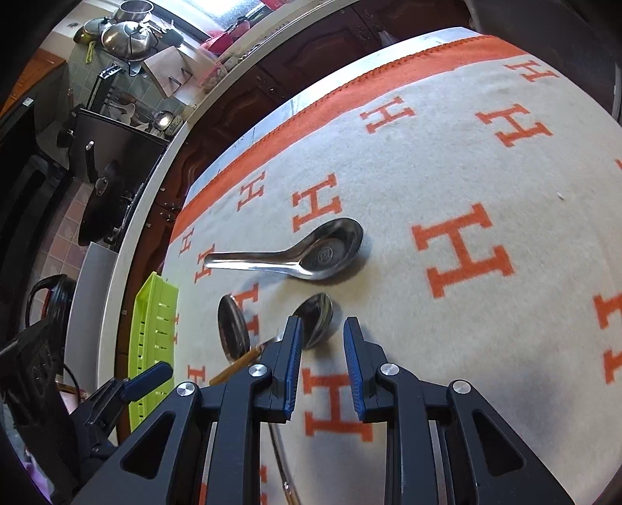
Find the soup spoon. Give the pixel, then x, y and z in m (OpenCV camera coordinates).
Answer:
(311, 255), at (-0.007, -0.008, 0.162)

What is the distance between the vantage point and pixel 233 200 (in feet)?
0.95

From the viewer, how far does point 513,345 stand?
7.8 centimetres

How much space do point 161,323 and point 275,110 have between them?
39.5 centimetres

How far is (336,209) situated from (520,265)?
12.9 centimetres

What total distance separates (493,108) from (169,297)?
42.7 cm

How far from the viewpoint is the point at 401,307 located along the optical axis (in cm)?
12.0

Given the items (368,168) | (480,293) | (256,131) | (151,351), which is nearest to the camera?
(480,293)

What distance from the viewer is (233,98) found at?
25.42 inches

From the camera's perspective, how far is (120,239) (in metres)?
0.48

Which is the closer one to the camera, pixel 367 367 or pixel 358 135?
pixel 367 367

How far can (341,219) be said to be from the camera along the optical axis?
0.495 feet

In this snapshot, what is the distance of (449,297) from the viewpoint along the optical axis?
0.11 meters

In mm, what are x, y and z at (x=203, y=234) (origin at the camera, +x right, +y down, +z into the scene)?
(-171, -47, 312)

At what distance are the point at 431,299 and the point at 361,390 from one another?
6.2cm

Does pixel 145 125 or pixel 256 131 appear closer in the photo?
pixel 256 131

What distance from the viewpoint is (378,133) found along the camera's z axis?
17.6 centimetres

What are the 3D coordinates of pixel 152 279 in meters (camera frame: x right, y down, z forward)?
(-0.239, 0.018, 0.273)
